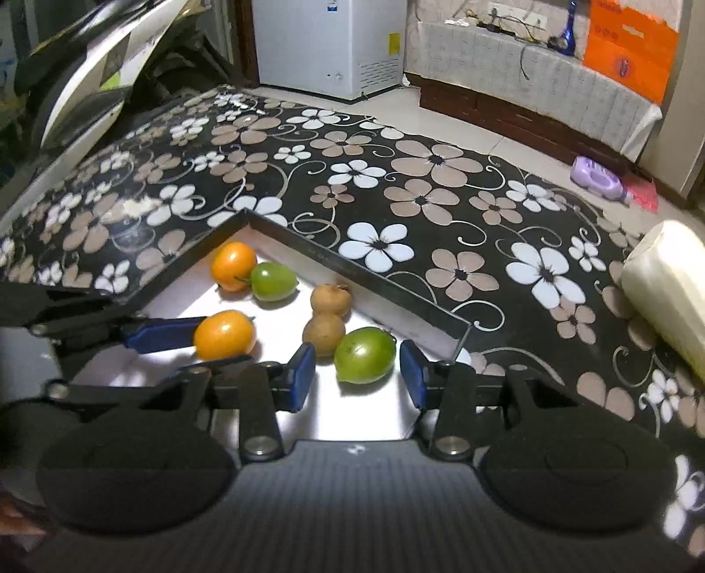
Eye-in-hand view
The distance from the camera to the green fruit at pixel [364, 355] comes out to 16.6 cm.
The distance from the camera to the point at [509, 310] comes out to 21.8 cm.
Looking through the camera, the point at [271, 150] is about 37.2 cm away.
Looking at the point at [263, 384] and the point at [551, 190], the camera sits closer to the point at [263, 384].
From where the picture was taken, the point at [207, 160] is about 36.4 cm away.
The distance from the green fruit at pixel [364, 355] to the point at [271, 150] is 30.0 cm.
